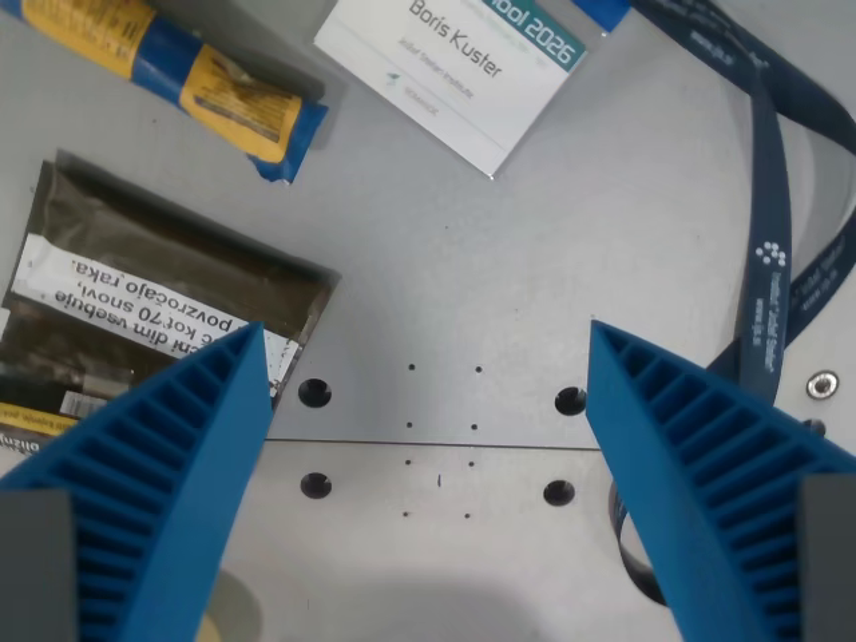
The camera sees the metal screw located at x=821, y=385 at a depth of 44.0 cm.
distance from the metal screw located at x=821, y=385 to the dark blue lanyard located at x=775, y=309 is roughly 6.4 cm
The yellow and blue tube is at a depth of 35.2 cm.
